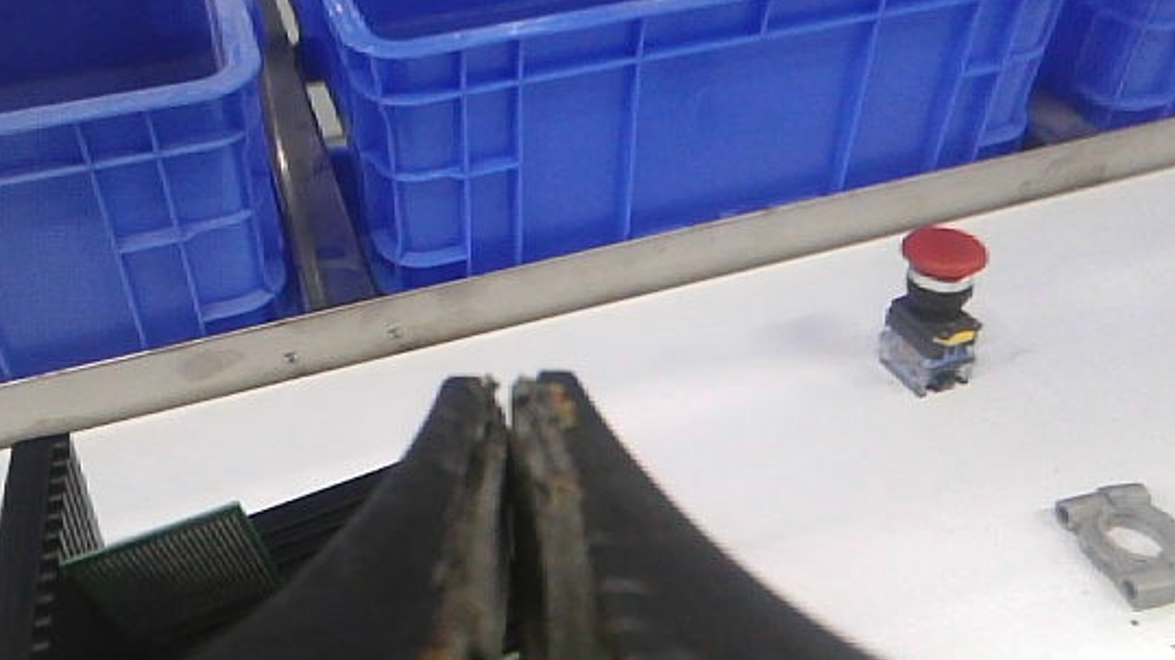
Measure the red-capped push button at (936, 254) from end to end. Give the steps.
Real span: about 3.7 cm
Edges: (905, 254), (986, 254)
Apparent span = 986 - 905 = 81 px
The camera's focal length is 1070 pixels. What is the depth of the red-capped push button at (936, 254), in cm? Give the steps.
Depth = focal length * real span / apparent span = 1070 * 3.7 / 81 = 48.9 cm
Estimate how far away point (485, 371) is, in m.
0.57
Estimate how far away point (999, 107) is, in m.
0.65
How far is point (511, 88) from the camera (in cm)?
52.3
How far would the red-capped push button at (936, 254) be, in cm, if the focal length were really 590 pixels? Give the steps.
Depth = focal length * real span / apparent span = 590 * 3.7 / 81 = 27.0 cm
